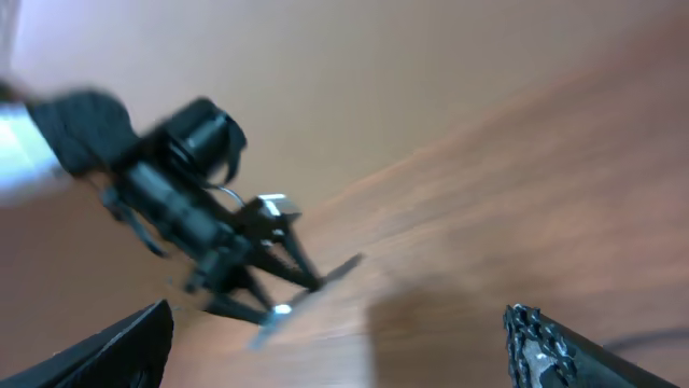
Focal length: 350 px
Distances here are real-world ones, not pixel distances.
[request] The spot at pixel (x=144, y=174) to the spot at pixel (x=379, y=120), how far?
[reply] approx. 0.435 meters
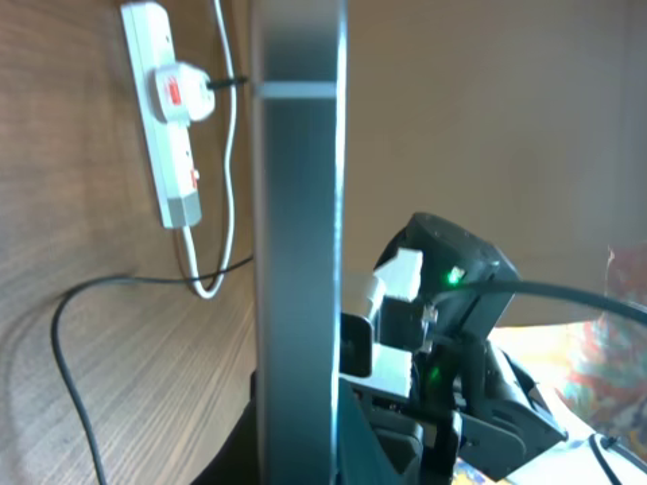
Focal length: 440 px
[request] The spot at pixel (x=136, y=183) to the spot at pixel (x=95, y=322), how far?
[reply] approx. 0.130 meters
